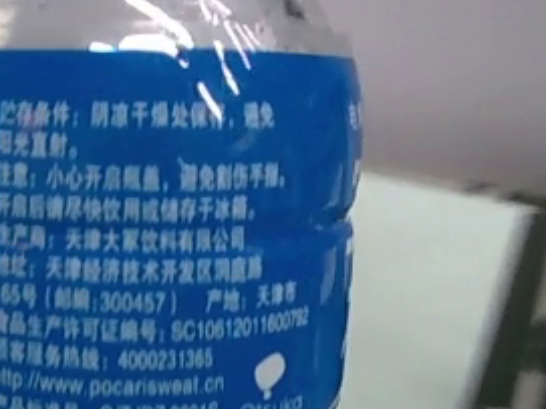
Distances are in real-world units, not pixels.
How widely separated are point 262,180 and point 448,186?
722mm

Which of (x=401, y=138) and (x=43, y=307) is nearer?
(x=43, y=307)

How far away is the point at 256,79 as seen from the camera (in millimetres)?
82

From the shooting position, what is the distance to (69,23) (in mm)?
80

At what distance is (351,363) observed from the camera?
0.60 m

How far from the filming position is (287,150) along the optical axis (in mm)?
84

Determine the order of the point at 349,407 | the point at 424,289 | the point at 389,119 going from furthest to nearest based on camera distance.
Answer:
the point at 389,119
the point at 424,289
the point at 349,407

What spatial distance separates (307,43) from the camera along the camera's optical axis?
0.09 metres

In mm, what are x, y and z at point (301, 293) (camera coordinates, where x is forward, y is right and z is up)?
(89, 3, -10)

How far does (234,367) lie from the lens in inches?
3.29

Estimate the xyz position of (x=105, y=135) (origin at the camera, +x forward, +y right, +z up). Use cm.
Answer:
(7.7, -1.6, 0.7)

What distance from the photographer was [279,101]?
8.4cm

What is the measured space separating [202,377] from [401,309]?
57.0 cm

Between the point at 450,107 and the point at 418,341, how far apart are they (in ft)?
0.82

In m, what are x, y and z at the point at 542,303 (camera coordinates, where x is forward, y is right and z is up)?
(0.640, 0.204, -0.078)

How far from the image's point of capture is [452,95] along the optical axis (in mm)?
763

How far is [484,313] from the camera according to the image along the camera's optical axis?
63.5 centimetres

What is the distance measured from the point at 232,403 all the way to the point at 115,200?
26mm

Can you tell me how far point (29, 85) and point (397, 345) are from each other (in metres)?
0.56

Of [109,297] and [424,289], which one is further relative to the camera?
[424,289]

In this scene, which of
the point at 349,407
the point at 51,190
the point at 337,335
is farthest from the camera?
the point at 349,407
